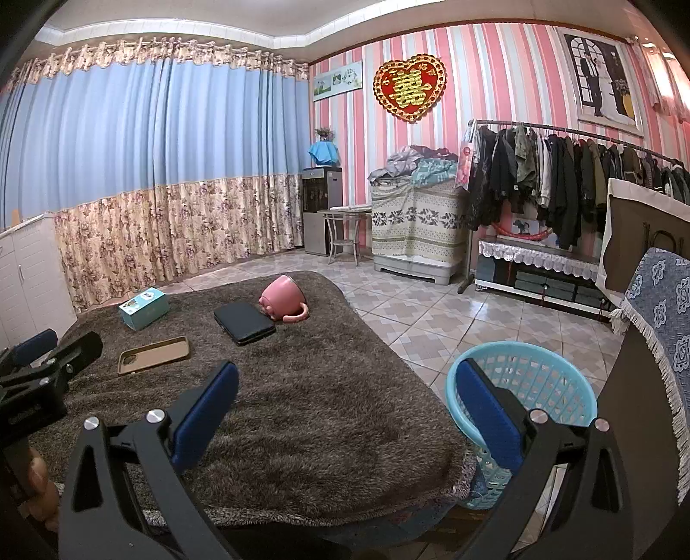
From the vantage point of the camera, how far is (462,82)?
69.08 inches

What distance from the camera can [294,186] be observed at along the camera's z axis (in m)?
3.013

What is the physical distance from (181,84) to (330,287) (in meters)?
2.676

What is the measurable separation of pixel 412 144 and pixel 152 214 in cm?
254.3

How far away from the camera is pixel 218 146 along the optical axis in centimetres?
221.4

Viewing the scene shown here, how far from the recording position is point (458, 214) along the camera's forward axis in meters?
1.871

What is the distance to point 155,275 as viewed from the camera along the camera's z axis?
204.8 centimetres

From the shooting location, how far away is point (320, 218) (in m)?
2.905

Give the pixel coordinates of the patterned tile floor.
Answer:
(436,310)

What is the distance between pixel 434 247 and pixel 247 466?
2.015 meters

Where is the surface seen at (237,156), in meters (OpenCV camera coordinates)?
(-1.145, -1.327, 2.402)

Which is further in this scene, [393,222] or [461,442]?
[393,222]

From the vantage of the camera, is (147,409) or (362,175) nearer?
(147,409)

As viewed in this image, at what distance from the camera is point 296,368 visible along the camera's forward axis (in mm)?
365

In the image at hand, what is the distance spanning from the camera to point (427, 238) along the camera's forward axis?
201.5cm

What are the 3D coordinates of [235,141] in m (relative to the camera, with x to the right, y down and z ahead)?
(-1.161, -1.488, 2.329)

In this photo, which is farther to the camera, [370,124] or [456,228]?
[370,124]

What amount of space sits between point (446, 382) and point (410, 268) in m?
1.916
